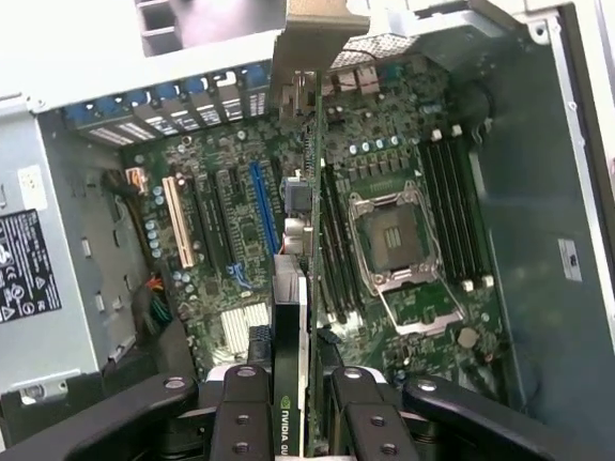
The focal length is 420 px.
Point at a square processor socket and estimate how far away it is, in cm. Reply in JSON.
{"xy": [393, 230], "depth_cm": 40.9}
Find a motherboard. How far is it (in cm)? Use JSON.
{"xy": [409, 303], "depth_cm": 41.3}
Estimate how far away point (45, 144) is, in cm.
25.8
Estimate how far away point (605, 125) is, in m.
0.260
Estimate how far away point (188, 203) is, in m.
0.403
